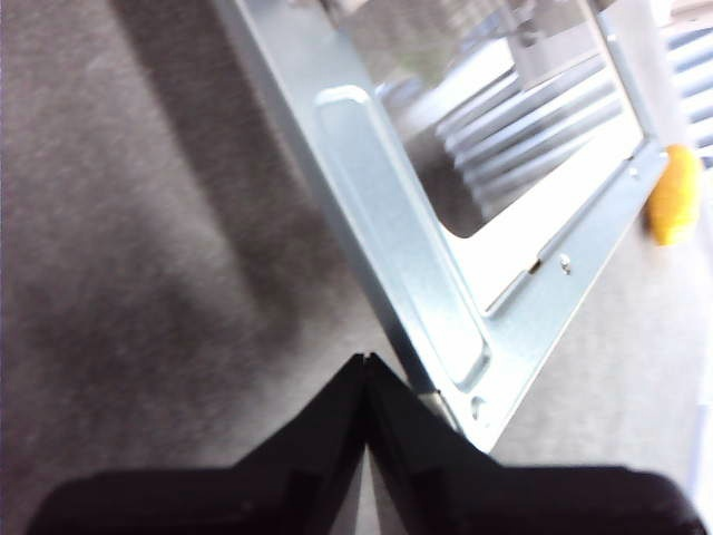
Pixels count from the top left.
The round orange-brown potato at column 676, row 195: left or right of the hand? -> right
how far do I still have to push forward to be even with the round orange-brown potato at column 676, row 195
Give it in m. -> 0.338 m
